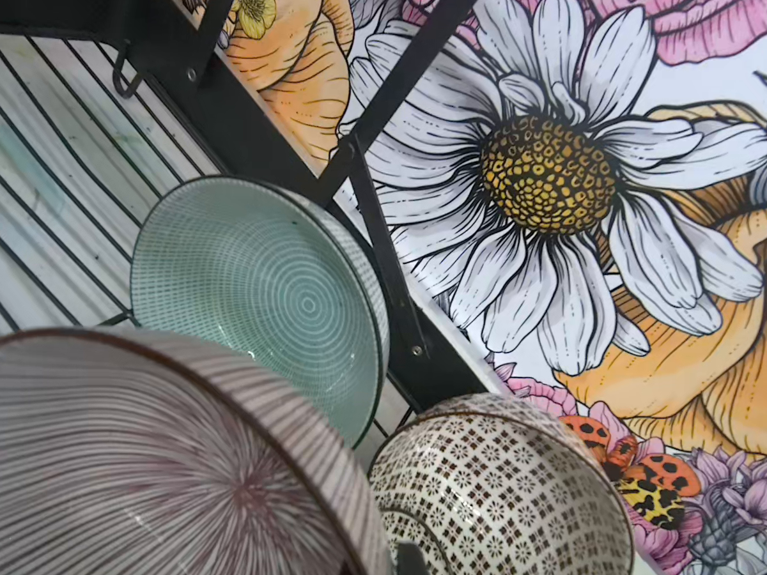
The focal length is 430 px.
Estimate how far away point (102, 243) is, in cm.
21.2
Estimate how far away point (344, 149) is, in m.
0.208
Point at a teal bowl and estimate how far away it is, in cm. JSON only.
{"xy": [252, 274], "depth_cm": 18.1}
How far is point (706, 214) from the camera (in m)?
0.300
